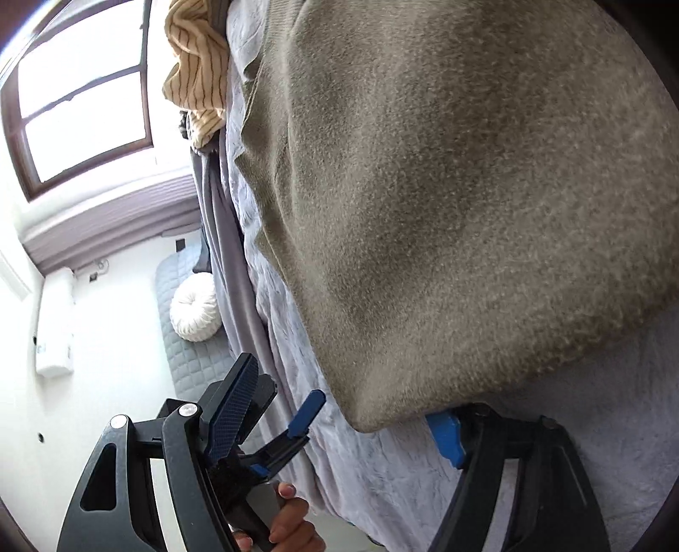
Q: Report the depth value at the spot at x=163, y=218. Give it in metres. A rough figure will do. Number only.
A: 1.80
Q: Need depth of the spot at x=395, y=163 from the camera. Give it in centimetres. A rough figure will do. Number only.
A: 8
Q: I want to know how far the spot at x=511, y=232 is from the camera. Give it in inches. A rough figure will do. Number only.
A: 2
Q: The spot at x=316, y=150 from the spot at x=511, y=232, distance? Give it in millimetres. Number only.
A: 104
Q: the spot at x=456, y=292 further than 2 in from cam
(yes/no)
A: Yes.
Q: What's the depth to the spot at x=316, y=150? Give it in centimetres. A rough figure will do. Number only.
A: 12
